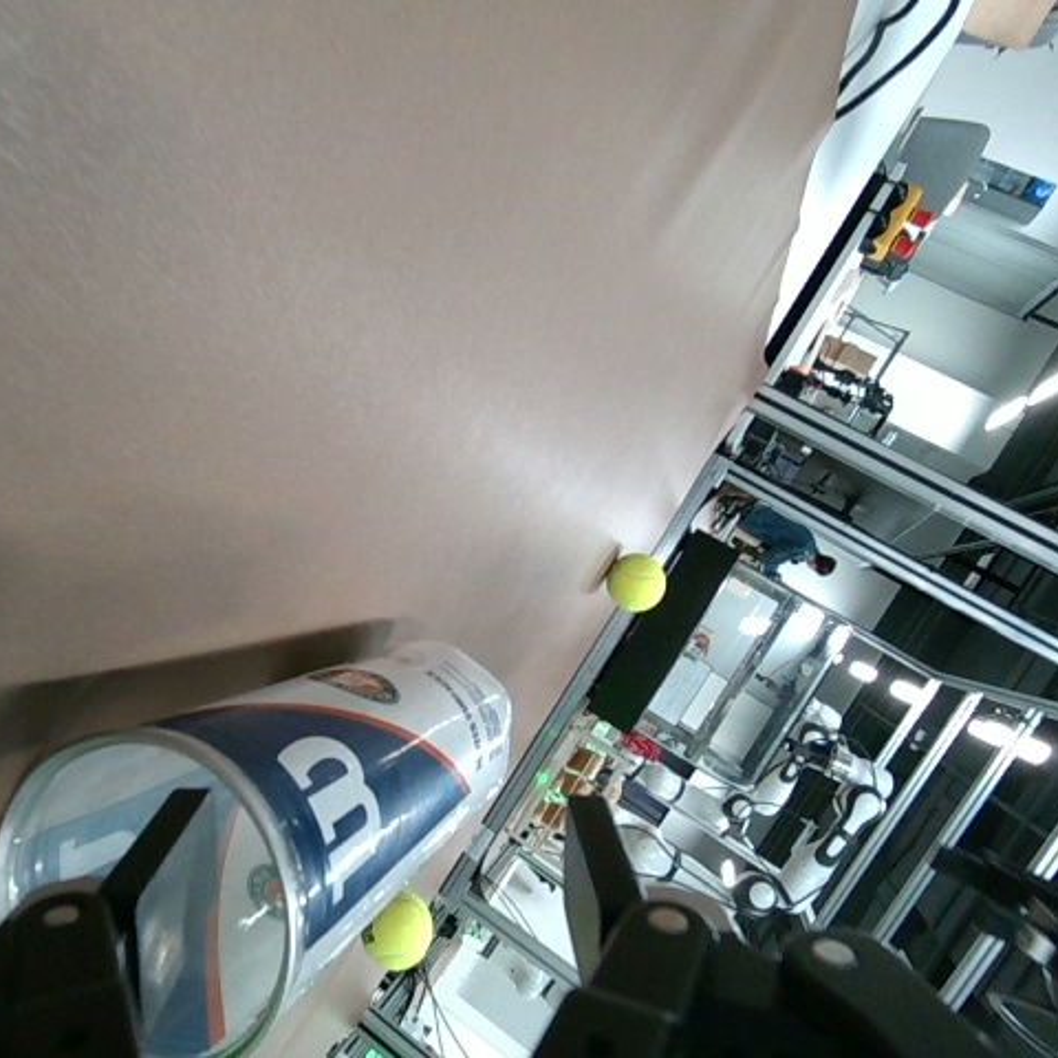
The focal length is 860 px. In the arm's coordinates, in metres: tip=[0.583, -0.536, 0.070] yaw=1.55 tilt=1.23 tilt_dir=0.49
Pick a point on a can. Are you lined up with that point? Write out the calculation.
Can: pixel (325, 805)
Where the gripper would land if lowered straight down: (108, 649)
Error right in the image: about 0.004 m
Error up in the image: about -0.026 m
Image right, in the arm's axes = (cos(yaw), sin(yaw)) = (cos(1.55), sin(1.55)) = (0.021, 1.000)
Image up, in the arm's axes = (-sin(yaw), cos(yaw)) = (-1.000, 0.021)
Move = error right * image right + error up * image up = 0.004 * (0.021, 1.000) + (-0.026) * (-1.000, 0.021) = (0.026, 0.003) m
Target = tip + move = (0.583, -0.536) + (0.026, 0.003) = (0.609, -0.533) m
Distance to move = sqrt(0.026^2 + 0.003^2) = 0.026 m
Lined up (within 0.02 m)? 0.026 >= 0.02, so no
